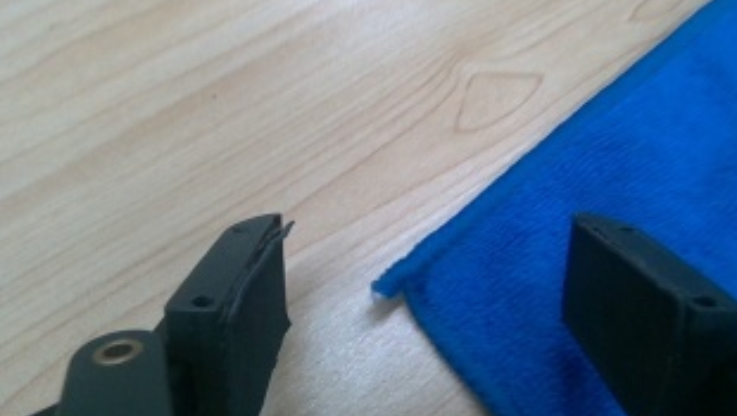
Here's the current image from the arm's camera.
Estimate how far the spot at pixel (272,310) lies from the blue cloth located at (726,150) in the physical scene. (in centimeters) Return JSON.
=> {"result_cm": 12.3}
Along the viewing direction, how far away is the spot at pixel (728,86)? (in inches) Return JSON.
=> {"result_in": 5.6}
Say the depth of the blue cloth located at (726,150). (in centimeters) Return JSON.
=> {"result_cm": 13.3}
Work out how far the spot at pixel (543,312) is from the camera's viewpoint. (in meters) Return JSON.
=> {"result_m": 0.116}
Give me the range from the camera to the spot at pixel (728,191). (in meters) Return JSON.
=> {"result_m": 0.128}
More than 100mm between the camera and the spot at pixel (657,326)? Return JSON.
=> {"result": false}
